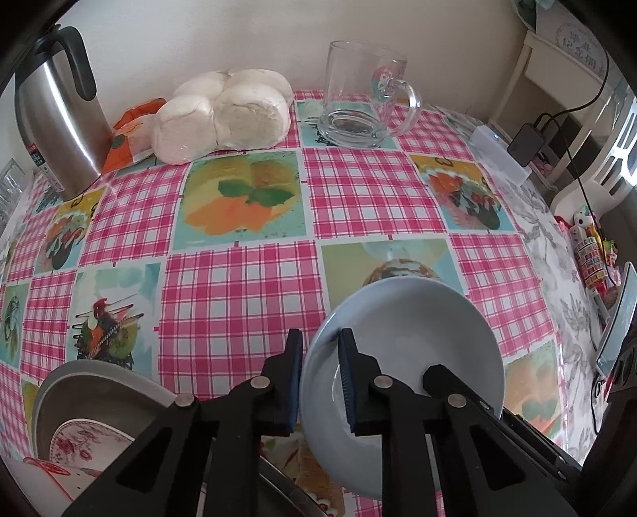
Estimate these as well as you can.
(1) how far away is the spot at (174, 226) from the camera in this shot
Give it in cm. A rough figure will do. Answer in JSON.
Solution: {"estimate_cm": 18}
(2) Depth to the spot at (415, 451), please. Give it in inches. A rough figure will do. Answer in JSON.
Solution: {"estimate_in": 2}
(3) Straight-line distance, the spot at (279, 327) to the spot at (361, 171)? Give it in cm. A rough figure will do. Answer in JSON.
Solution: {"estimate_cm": 17}
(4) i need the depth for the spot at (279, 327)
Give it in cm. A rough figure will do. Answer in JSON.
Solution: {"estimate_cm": 16}
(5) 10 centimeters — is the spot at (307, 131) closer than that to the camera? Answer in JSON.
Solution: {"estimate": false}
